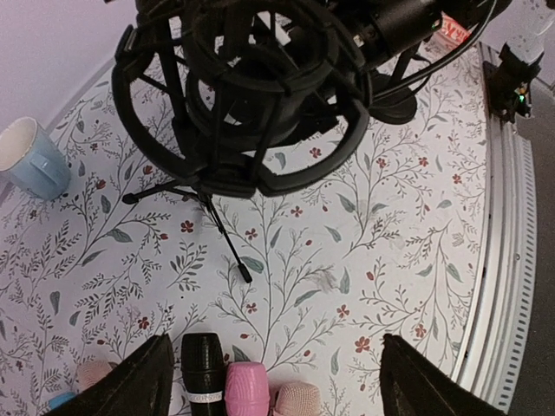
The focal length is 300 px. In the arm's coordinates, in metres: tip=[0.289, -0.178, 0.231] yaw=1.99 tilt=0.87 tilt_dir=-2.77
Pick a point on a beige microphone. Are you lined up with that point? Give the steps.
Beige microphone: at (299, 398)
Going straight down, the gripper lands at: (264, 338)
Gap right in the image: about 0.033 m
Gap up in the image: about -0.061 m
Image right, in the arm's axes = (cos(yaw), sin(yaw)) = (cos(1.99), sin(1.99)) = (-0.407, 0.913)
Image up, in the arm's axes = (-sin(yaw), cos(yaw)) = (-0.913, -0.407)
Move = gap right * image right + gap up * image up = 0.033 * (-0.407, 0.913) + (-0.061) * (-0.913, -0.407) = (0.042, 0.055) m
New position = tip + move = (0.289, -0.178) + (0.042, 0.055) = (0.331, -0.123) m
Length of the move = sqrt(0.042^2 + 0.055^2) = 0.069 m
Lined up (within 0.02 m)? 0.069 >= 0.02, so no
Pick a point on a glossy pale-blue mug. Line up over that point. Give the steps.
Glossy pale-blue mug: at (33, 164)
Going straight down, the gripper lands at: (264, 338)
Gap right in the image: about -0.278 m
Gap up in the image: about 0.162 m
Image right, in the arm's axes = (cos(yaw), sin(yaw)) = (cos(1.99), sin(1.99)) = (-0.407, 0.913)
Image up, in the arm's axes = (-sin(yaw), cos(yaw)) = (-0.913, -0.407)
Move = gap right * image right + gap up * image up = -0.278 * (-0.407, 0.913) + 0.162 * (-0.913, -0.407) = (-0.035, -0.320) m
New position = tip + move = (0.289, -0.178) + (-0.035, -0.320) = (0.254, -0.498) m
Length of the move = sqrt((-0.035)^2 + (-0.320)^2) = 0.322 m
Lined up to begin with (within 0.02 m)? 0.322 >= 0.02, so no
